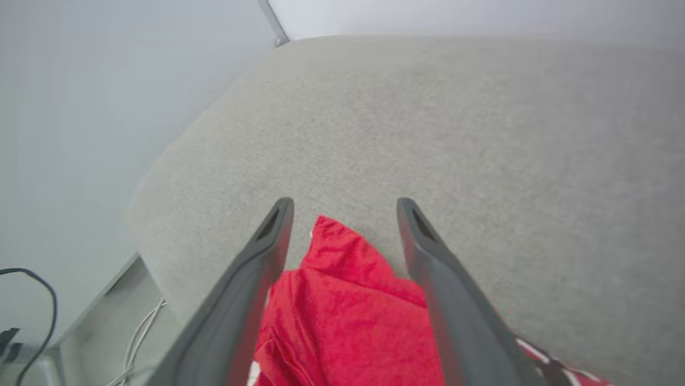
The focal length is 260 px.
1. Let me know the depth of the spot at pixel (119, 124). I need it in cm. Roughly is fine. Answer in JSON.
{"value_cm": 65}
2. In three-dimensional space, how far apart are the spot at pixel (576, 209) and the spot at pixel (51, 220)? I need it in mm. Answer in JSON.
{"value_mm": 986}
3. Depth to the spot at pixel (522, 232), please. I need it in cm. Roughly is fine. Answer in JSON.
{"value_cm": 18}
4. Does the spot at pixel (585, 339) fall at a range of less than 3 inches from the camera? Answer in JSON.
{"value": false}
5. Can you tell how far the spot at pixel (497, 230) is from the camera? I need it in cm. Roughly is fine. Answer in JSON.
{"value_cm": 19}
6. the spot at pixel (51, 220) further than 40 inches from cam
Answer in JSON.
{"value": false}
